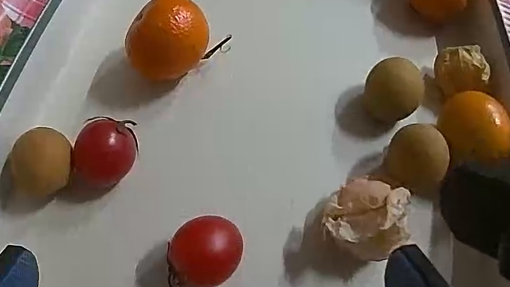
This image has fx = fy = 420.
If the image were flipped only top to bottom, which side of the small red tomato located at [207, 244] would the tan round fruit located at [391, 89] be on, right or left?

right

If the tan round fruit located at [391, 89] is dragged toward the small red tomato located at [207, 244], which side of the tan round fruit located at [391, 89] leads, right or left?

left

